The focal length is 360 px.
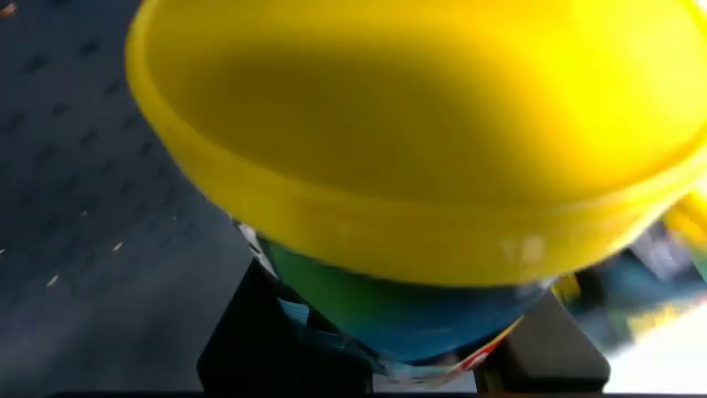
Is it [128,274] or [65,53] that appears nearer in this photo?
[65,53]

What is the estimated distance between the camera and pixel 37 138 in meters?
0.227

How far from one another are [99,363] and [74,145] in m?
0.161

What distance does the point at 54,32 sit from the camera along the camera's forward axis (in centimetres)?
20.4

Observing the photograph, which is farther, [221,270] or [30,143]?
[221,270]

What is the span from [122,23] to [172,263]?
196mm

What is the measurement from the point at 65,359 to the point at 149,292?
7.0 centimetres

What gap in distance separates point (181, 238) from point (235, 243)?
0.054m

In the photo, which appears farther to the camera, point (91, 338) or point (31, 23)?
point (91, 338)

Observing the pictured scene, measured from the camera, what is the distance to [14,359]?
266 millimetres

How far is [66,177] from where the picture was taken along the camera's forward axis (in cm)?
25.1

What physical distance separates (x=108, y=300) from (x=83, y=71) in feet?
0.604

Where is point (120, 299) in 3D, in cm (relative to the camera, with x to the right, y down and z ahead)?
(-19.8, 7.7, 29.8)

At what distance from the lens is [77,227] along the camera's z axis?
275mm

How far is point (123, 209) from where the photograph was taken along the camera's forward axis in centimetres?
29.2

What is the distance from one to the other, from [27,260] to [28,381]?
0.286ft

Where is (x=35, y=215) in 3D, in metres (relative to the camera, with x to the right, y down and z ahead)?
(-0.228, 0.005, 0.251)

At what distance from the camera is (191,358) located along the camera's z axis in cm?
27.0

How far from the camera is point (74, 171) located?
0.252 meters

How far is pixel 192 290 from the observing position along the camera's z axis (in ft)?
1.003

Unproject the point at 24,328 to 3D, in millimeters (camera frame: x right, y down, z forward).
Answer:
(-264, 96, 282)
